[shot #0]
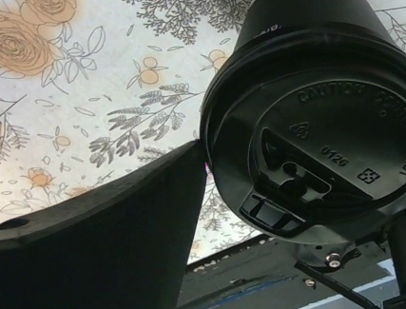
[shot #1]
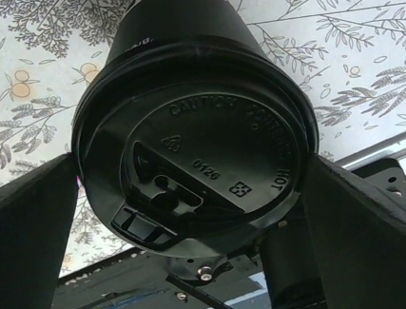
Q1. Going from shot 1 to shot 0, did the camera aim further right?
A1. No

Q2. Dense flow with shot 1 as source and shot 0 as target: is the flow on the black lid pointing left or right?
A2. Right

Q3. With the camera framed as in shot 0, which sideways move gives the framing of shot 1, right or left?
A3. Right

